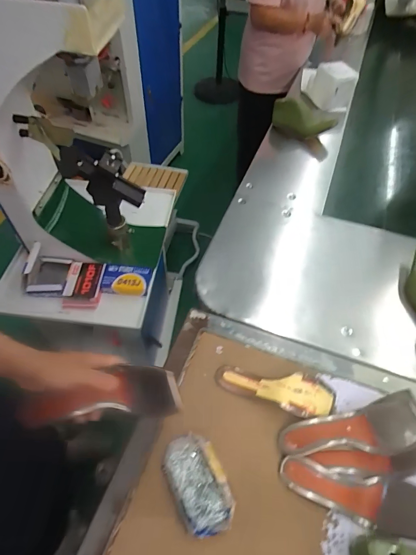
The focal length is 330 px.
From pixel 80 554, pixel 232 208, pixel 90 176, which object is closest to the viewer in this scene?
pixel 80 554

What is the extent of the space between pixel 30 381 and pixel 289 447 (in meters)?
0.401

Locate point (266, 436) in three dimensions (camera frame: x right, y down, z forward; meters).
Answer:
(0.103, 0.282, 0.588)

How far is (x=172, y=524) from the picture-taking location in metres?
0.568

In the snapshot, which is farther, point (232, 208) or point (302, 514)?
point (232, 208)

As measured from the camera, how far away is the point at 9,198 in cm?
67.7

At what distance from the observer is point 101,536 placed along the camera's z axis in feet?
1.576

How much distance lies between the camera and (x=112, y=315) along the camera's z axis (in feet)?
2.561

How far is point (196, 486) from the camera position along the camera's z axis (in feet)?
1.677

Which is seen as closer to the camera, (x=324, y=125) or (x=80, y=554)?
(x=80, y=554)

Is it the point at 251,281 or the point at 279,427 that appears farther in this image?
the point at 251,281

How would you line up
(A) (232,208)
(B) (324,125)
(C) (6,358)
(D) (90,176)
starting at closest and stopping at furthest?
(C) (6,358) → (D) (90,176) → (A) (232,208) → (B) (324,125)

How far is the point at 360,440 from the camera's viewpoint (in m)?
0.531

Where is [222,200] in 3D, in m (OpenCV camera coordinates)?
(0.080, -0.418, 1.803)

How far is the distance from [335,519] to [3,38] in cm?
86.0

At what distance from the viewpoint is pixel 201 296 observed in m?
0.737

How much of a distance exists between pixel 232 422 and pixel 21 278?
59.5 centimetres

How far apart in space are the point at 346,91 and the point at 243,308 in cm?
94.1

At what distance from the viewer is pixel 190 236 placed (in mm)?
1743

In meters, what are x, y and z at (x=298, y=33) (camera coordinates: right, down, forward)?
(0.337, -0.904, 1.228)

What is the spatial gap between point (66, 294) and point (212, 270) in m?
0.358

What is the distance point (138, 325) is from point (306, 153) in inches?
32.22

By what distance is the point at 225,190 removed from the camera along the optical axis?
5.913ft
